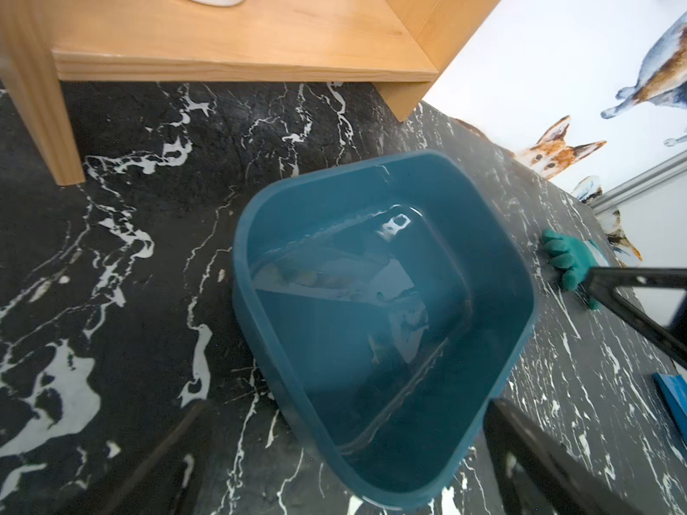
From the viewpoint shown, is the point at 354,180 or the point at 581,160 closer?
the point at 354,180

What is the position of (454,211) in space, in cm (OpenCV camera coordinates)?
(11.7, -4.5, 29.8)

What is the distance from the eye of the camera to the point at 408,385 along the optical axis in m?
0.225

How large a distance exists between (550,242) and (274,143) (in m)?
0.445

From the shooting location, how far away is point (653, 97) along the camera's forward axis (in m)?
0.494

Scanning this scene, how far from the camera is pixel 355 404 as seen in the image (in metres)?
0.199

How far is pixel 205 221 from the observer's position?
0.655ft

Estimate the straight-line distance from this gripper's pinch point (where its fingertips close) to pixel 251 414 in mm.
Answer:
96

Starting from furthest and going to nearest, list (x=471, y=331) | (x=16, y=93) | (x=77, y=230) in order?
1. (x=471, y=331)
2. (x=77, y=230)
3. (x=16, y=93)

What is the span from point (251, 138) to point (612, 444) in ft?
1.641

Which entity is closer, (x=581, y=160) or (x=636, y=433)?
(x=636, y=433)

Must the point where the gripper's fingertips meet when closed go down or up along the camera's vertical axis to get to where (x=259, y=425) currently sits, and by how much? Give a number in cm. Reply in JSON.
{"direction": "down", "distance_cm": 4.0}

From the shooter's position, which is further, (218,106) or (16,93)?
(218,106)

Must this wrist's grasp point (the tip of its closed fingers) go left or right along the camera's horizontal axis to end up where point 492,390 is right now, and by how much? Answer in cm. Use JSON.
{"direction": "right", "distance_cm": 9.2}

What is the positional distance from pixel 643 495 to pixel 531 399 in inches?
7.44

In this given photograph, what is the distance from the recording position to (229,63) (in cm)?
16.5

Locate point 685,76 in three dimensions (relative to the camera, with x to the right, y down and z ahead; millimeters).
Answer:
(578, -286, 463)

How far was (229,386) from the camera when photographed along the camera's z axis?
16.7cm

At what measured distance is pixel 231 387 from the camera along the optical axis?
0.549 feet

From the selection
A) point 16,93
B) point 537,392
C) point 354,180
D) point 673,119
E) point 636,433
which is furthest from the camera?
point 673,119

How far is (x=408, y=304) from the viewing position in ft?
0.850

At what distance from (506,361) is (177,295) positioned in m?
0.223

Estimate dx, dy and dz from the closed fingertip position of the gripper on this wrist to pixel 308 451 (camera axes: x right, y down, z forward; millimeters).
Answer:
(-23, 56, 73)

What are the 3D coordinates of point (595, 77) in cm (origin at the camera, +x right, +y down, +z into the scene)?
(42.2, -28.2, 46.2)

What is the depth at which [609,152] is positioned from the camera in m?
0.597

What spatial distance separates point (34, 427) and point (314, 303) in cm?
14.4

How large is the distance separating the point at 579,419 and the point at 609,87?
0.512 m
